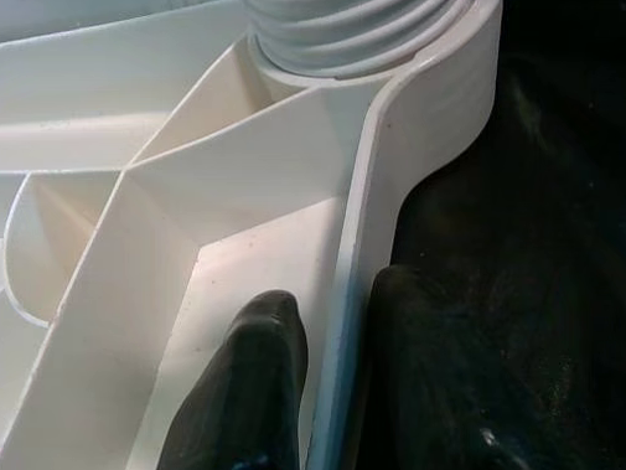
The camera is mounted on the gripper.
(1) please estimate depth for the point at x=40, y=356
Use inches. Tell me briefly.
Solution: Relative to the camera, the point at x=40, y=356 sits at a depth of 4.0 in.
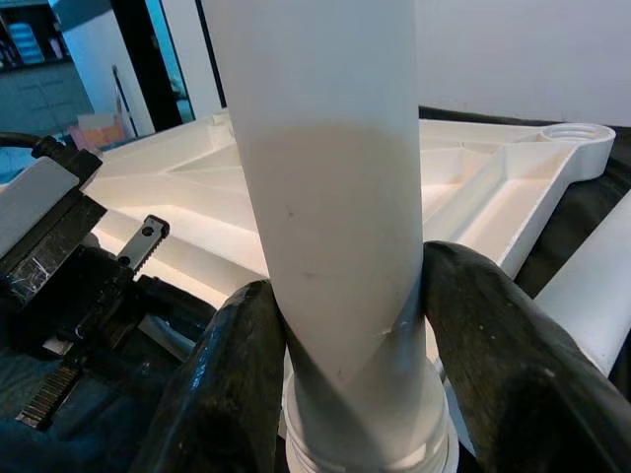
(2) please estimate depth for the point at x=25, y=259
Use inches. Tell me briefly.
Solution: Relative to the camera, the point at x=25, y=259 sits at a depth of 4.7 in.
